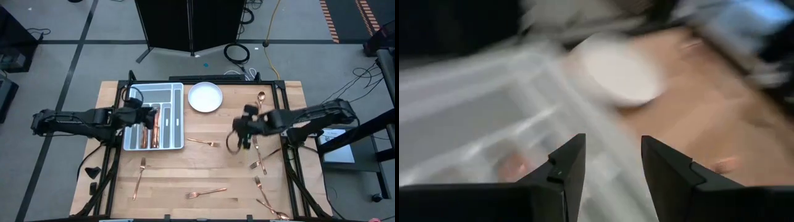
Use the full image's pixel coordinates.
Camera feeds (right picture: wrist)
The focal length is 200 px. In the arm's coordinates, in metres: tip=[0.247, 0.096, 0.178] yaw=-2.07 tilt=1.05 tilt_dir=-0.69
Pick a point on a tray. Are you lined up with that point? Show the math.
Tray: at (473, 104)
Spot straight below the gripper: (560, 216)
Error right in the image ~ -0.147 m
Error up in the image ~ 0.140 m
Image right, in the arm's axes = (cos(yaw), sin(yaw)) = (cos(-2.07), sin(-2.07)) = (-0.479, -0.878)
Image up, in the arm's axes = (-sin(yaw), cos(yaw)) = (0.878, -0.479)
Move = error right * image right + error up * image up = -0.147 * (-0.479, -0.878) + 0.140 * (0.878, -0.479) = (0.193, 0.062) m
Goal = tip + move = (0.247, 0.096) + (0.193, 0.062) = (0.440, 0.158) m
Distance to move = sqrt(0.193**2 + 0.062**2) = 0.203 m
Lined up (within 0.02 m)? 0.203 >= 0.02, so no
